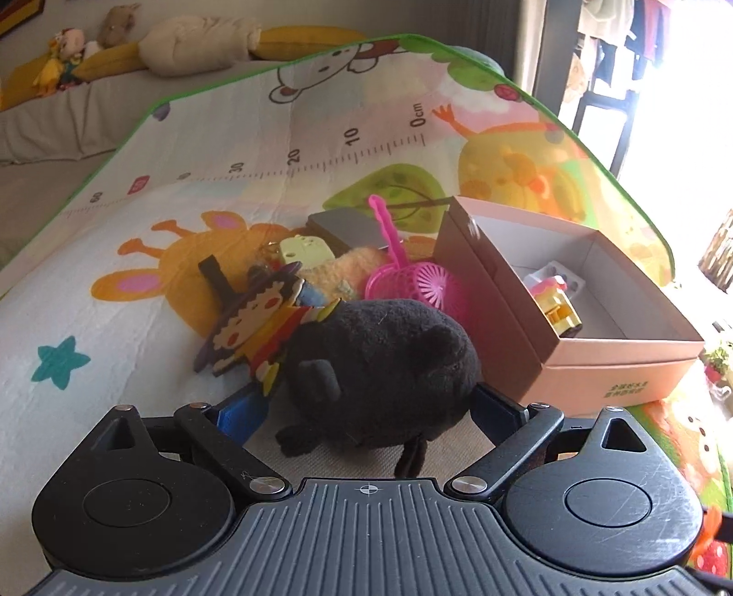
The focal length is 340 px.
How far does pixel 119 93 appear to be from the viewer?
0.780 metres

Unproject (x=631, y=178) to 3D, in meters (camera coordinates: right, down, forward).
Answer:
(2.124, -0.987, 2.009)

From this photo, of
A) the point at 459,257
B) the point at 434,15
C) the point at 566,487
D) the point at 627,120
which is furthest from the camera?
the point at 627,120

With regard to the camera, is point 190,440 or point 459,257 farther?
point 459,257

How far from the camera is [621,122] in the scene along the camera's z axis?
73.74 inches

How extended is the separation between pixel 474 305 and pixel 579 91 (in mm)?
1586

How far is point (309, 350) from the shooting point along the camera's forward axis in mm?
130

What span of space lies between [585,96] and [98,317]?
356.8 cm

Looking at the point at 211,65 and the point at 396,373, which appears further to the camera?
the point at 211,65

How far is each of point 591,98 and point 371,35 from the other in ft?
8.185

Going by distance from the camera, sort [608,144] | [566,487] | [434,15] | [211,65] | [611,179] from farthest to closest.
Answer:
1. [608,144]
2. [434,15]
3. [211,65]
4. [611,179]
5. [566,487]

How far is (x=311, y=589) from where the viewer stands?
36 millimetres

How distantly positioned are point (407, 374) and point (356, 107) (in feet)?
1.624

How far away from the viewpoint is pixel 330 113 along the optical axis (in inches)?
19.74

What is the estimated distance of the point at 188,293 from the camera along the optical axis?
232 millimetres

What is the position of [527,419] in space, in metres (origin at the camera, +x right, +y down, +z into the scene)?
(0.049, 0.036, 0.092)

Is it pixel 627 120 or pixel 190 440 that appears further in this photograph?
pixel 627 120

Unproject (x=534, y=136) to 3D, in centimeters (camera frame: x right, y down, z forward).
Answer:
(24.3, -23.8, 41.3)

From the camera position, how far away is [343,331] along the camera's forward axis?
0.425ft

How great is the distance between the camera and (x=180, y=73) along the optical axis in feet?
2.505

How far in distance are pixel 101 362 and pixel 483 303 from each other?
0.255m

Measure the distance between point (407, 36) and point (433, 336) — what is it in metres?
0.644

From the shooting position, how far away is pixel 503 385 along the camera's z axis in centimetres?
19.0
